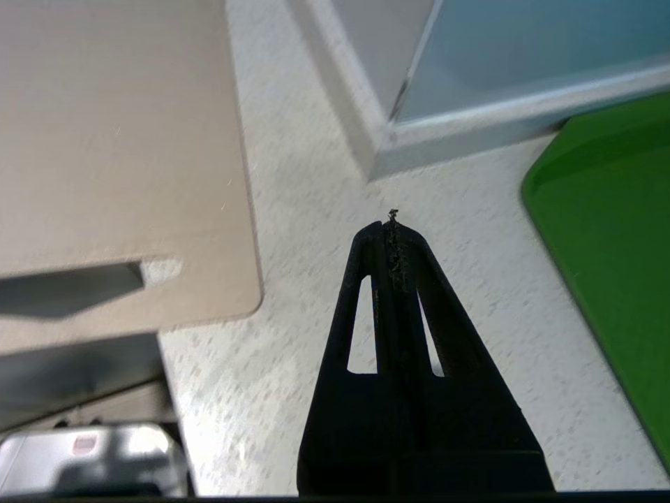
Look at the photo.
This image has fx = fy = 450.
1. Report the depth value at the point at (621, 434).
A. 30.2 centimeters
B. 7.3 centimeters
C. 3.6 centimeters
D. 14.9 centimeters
A
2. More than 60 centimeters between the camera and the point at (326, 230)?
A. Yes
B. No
B
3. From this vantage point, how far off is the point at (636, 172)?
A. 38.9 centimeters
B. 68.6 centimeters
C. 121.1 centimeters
A
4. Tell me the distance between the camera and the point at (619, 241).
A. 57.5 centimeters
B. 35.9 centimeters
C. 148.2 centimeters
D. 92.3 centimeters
B
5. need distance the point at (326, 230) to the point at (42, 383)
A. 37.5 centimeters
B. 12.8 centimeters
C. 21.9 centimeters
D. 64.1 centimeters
D
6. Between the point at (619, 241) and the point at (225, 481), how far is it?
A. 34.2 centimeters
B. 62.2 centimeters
A
